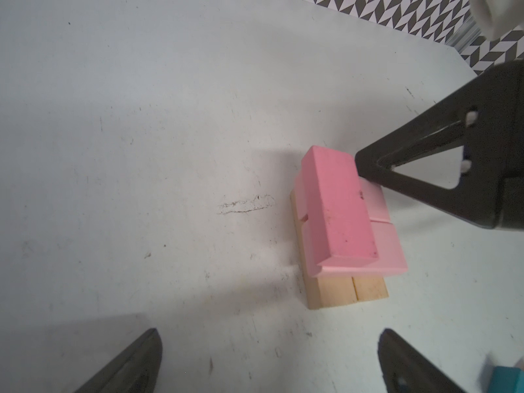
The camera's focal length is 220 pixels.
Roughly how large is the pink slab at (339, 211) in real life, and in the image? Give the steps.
Real span ≈ 6.7 cm
Endpoints: (335, 150), (343, 267)
Span in the image = √((343 - 335)² + (267 - 150)²) = 117 px
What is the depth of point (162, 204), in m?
0.125
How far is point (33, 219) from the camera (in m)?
0.102
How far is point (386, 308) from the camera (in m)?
0.150
